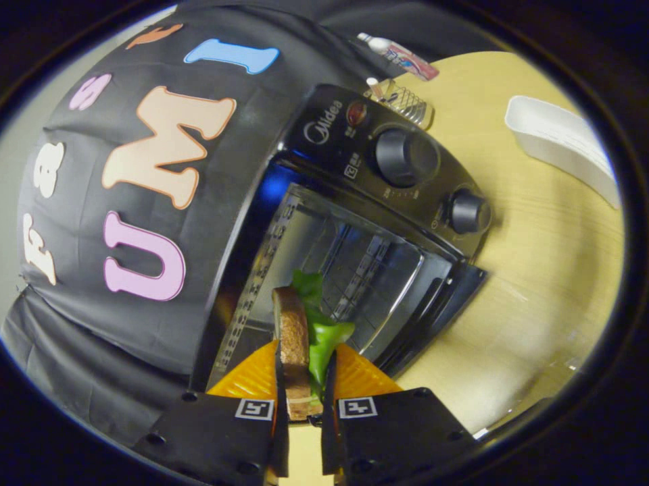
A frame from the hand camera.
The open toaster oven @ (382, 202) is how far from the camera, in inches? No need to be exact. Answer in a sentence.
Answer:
The camera is separated from the open toaster oven @ (382, 202) by 4 inches.
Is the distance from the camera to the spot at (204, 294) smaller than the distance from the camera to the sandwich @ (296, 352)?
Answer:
No.
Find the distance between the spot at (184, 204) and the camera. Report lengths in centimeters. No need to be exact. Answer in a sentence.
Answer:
The distance from the camera to the spot at (184, 204) is 47 centimeters.
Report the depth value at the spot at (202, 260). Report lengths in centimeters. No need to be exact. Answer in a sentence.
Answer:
In this image, the depth of the spot at (202, 260) is roughly 53 centimeters.
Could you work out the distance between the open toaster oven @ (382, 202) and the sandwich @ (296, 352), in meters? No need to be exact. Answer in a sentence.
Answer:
A string stretched from the open toaster oven @ (382, 202) to the sandwich @ (296, 352) would measure 0.10 meters.
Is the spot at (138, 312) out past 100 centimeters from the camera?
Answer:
No.
